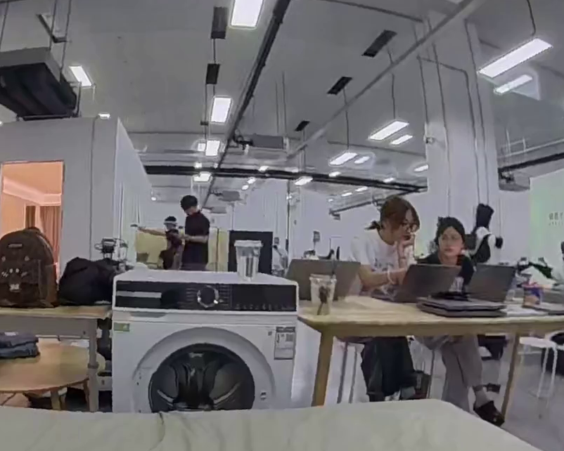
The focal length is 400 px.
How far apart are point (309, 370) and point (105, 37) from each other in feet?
22.575

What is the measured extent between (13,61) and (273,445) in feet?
17.516

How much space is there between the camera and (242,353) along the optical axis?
120.1 centimetres

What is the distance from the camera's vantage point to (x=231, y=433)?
70.6 cm

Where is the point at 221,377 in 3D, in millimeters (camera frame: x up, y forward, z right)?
(-502, 1247, -188)

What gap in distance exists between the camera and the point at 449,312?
4.614 feet

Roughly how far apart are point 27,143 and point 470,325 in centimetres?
635.0

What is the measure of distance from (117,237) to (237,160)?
3259mm

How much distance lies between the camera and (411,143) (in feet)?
26.085

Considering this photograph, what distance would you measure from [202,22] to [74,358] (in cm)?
642.6

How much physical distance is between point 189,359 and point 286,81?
7923 millimetres

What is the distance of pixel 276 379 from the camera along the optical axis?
1.228 metres

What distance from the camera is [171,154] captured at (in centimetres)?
784.7

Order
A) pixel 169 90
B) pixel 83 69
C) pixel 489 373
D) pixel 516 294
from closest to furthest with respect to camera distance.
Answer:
pixel 516 294
pixel 489 373
pixel 83 69
pixel 169 90

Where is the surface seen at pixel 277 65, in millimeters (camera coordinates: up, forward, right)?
(3244, 7874, 42)

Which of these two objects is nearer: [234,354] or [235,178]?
[234,354]

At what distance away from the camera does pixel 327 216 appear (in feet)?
26.725

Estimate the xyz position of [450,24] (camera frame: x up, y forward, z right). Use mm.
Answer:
(2818, 5067, 2513)

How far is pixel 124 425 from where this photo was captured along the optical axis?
0.687 meters

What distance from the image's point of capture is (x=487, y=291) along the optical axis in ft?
6.198

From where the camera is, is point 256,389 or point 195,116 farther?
point 195,116

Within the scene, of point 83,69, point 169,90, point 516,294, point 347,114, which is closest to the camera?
point 516,294
